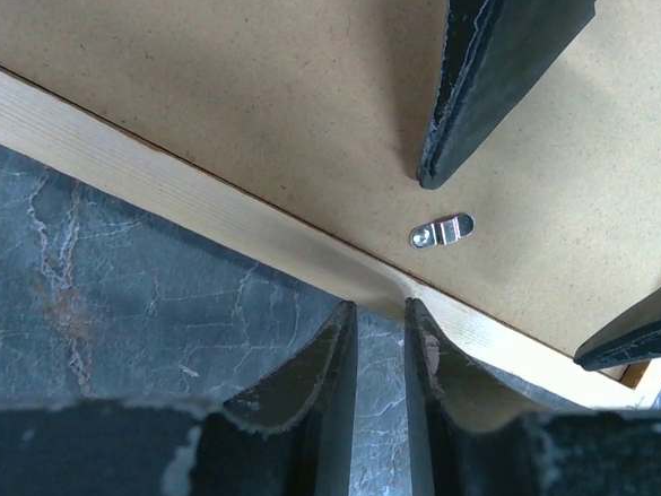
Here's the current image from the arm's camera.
What is the distance between point (313, 390) and point (418, 150), measured point to point in cm? Number only. 9.0
What is the distance between point (539, 373) and point (659, 257), measured point to point in cm? Number only. 7.4
What is the distance between point (606, 189) and point (573, 122), measured point to point in cm? Number only. 3.0
How much more distant from the viewpoint is point (659, 257) than point (313, 390) in cm? Number only. 10.5
By how much does the camera's distance to point (606, 189) exceed its distance to point (418, 150) in cm? Number only. 2.4
